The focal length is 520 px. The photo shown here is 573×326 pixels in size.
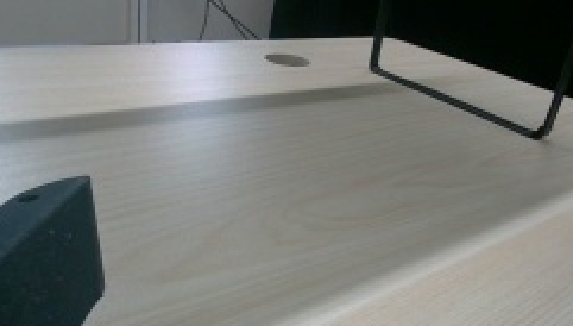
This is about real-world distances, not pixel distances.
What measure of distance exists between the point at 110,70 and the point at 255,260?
0.937ft

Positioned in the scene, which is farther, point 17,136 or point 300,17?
point 300,17

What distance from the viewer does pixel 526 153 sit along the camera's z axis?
386 millimetres

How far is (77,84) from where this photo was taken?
15.61 inches

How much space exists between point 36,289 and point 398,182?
25.9 cm

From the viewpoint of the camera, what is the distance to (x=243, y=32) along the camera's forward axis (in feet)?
6.000

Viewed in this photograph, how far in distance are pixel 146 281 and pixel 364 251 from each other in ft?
0.323

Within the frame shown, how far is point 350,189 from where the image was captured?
0.293 meters

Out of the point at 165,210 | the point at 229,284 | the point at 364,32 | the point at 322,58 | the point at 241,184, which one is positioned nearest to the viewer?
the point at 229,284

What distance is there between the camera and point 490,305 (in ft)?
0.701

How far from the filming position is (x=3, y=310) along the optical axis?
6.6 centimetres

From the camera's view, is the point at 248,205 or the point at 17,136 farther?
the point at 17,136

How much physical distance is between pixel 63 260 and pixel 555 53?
117.5cm

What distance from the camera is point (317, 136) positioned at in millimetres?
356

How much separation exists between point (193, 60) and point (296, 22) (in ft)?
3.579

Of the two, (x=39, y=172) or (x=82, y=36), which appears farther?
(x=82, y=36)

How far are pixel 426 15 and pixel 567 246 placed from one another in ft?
3.676

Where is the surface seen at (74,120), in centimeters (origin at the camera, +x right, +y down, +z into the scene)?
(-13.6, -2.8, 33.3)

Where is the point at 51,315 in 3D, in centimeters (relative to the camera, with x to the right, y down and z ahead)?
(-3.5, 2.2, 7.7)

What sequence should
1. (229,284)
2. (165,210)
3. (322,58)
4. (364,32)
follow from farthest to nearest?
1. (364,32)
2. (322,58)
3. (165,210)
4. (229,284)

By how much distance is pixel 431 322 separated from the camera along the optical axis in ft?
0.653

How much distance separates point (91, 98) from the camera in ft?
1.216

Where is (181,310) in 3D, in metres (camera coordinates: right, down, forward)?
(-0.037, 0.053, 0.186)
